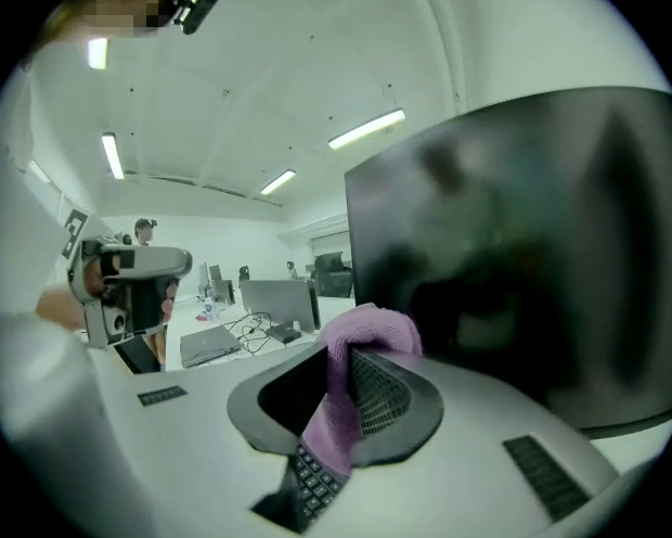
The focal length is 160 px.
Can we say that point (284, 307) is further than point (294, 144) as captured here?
No

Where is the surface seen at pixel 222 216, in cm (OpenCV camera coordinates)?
(-311.0, -142.0, 386.9)

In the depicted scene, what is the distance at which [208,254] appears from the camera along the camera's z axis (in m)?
3.51

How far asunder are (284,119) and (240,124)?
76.0 cm

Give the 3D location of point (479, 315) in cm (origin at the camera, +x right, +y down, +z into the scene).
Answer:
(13.6, 4.5, 12.3)

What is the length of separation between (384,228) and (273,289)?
2.600 feet

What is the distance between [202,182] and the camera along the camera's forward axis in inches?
125.31

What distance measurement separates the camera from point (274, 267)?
16.481 ft

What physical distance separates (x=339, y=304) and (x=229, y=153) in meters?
3.73

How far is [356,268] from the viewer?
0.24 m

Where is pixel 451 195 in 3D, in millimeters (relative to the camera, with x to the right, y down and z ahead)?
(112, -70, 131)

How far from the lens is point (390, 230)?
7.49 inches

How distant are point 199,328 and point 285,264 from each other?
15.134ft

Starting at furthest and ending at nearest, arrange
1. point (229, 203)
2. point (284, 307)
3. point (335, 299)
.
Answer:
point (229, 203)
point (335, 299)
point (284, 307)

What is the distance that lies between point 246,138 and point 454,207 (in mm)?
3661

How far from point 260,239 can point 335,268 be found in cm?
411.7

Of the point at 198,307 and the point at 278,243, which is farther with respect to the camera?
the point at 278,243

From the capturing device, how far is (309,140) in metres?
2.68

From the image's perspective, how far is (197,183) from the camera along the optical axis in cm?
318.9

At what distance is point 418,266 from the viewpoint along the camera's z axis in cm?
16.8

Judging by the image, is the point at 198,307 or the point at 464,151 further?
the point at 198,307

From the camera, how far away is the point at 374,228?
208 millimetres

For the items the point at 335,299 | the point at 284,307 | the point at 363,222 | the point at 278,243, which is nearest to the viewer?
the point at 363,222
